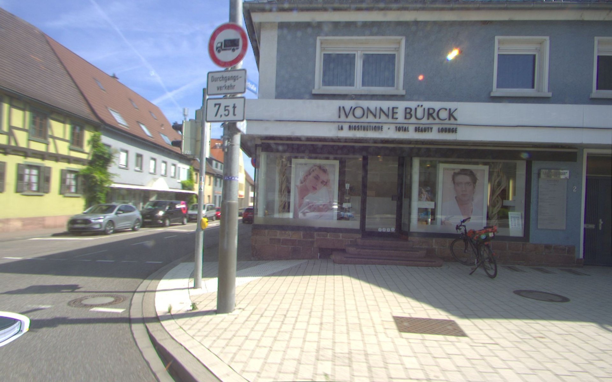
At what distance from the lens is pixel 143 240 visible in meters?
13.4

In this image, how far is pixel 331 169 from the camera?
29.3 ft

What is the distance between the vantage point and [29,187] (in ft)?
52.3

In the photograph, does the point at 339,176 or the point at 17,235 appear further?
the point at 17,235

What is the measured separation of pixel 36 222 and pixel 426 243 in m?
19.1

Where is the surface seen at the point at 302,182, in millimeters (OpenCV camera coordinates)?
(-104, -385, 9000)

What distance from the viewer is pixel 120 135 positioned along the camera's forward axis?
22.6 meters

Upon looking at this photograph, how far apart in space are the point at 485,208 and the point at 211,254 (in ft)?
25.9

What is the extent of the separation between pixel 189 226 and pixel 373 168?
55.7ft

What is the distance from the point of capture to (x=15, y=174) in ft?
50.0

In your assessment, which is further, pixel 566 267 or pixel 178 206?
pixel 178 206

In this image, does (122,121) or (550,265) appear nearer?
(550,265)

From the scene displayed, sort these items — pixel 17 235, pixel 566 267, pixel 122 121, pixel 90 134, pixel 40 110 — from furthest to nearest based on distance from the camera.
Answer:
pixel 122 121, pixel 90 134, pixel 40 110, pixel 17 235, pixel 566 267

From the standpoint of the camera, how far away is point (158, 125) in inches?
1184

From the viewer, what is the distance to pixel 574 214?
762 cm

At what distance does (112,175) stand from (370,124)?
20245 mm

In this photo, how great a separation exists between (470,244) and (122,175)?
22733 millimetres

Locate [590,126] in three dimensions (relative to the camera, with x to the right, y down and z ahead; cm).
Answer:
(600, -143, 660)

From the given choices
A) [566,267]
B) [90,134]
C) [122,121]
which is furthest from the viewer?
[122,121]

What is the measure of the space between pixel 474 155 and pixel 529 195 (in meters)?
1.67

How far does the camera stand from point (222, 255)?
31.2 feet

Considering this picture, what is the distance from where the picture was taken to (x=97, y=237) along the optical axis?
1444 cm

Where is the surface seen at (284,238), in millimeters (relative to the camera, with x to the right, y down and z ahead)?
(-579, 1082, 8454)
